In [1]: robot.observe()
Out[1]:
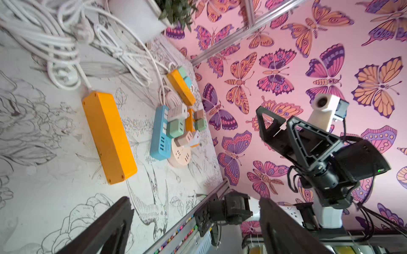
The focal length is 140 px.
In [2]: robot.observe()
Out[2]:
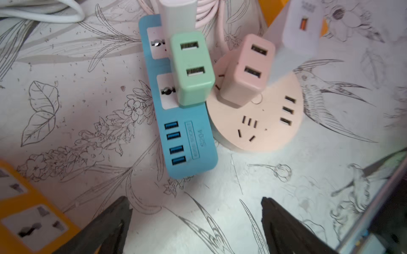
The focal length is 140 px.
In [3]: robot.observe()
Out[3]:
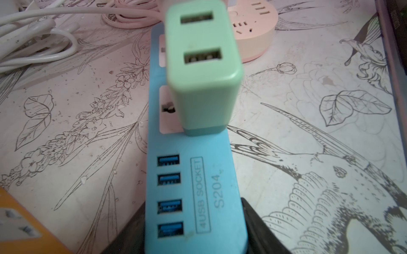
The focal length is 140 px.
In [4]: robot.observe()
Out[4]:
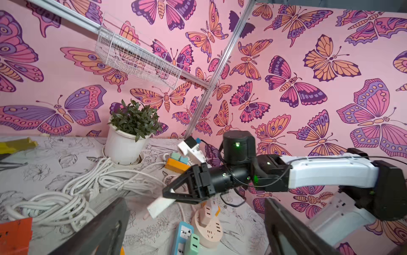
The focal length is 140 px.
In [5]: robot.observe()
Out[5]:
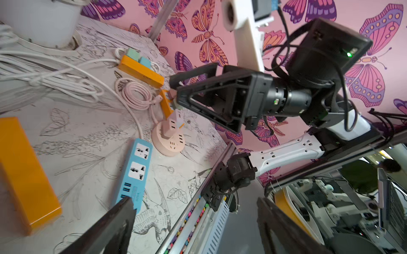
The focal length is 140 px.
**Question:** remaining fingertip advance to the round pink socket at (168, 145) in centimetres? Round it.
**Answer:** The round pink socket at (168, 145): 28 centimetres.

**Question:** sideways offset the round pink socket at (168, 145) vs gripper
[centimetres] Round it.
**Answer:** I'd say 8 centimetres left.

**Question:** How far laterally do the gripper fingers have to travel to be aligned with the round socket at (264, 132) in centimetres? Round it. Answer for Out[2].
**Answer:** 7 centimetres right, roughly.

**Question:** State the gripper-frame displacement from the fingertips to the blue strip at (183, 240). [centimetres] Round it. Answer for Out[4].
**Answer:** That's 4 centimetres left, 35 centimetres down and 15 centimetres forward.

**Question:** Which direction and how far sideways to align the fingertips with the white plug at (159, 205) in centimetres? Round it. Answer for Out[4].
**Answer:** Roughly 8 centimetres left.

